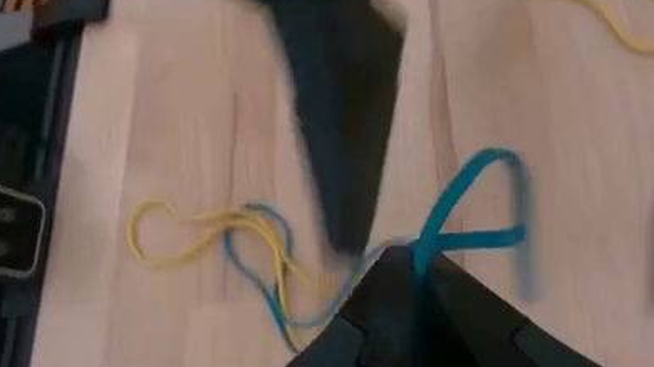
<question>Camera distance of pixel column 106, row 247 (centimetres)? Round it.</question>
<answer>31 cm</answer>
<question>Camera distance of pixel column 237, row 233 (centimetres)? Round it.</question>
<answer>29 cm</answer>
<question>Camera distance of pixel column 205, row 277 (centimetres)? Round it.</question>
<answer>28 cm</answer>
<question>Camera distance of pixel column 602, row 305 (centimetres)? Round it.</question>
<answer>22 cm</answer>
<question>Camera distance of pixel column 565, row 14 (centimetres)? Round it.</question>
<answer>27 cm</answer>
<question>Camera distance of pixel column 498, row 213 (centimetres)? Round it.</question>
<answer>25 cm</answer>
